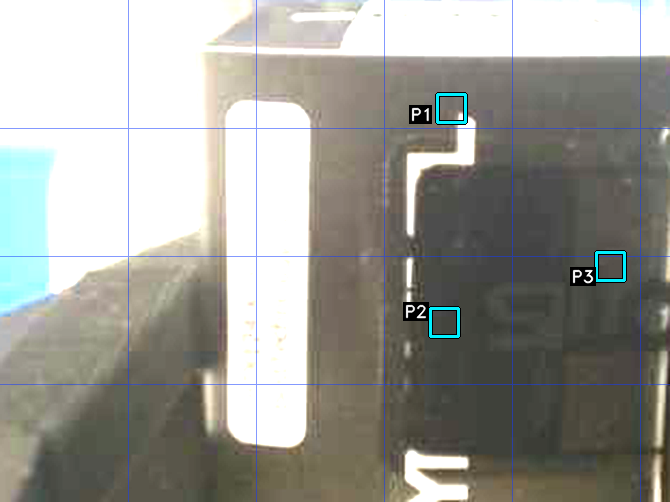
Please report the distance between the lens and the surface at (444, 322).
13.2 centimetres

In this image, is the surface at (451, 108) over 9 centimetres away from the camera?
Yep

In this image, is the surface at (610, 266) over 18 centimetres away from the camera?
Nope

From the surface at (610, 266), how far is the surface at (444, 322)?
1.6 centimetres

